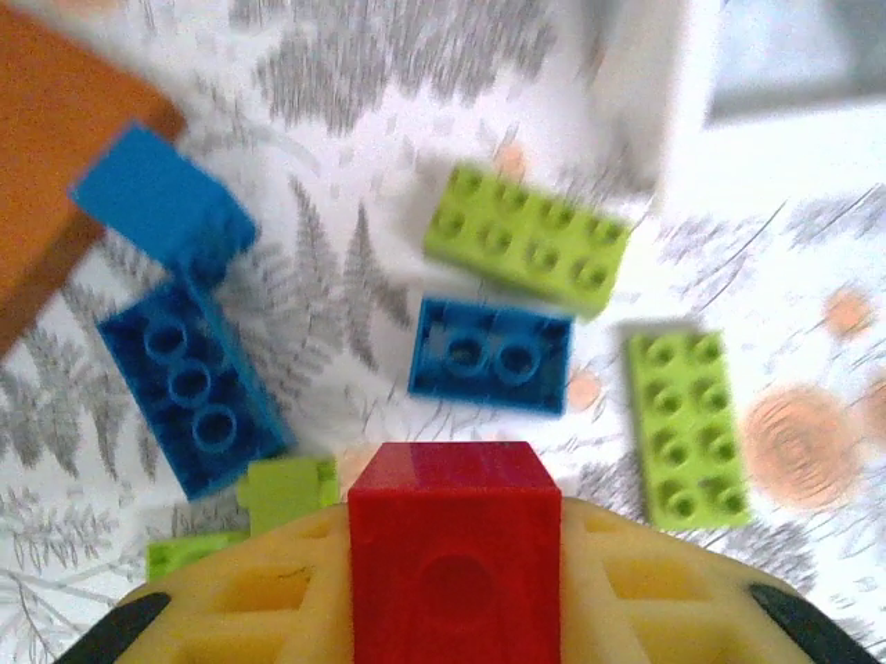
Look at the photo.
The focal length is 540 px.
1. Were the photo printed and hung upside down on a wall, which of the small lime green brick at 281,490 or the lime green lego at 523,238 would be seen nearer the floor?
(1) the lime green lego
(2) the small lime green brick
1
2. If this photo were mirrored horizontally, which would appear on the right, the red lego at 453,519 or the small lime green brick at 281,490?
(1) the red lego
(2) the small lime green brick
2
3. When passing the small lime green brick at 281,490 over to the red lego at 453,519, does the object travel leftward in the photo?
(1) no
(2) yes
1
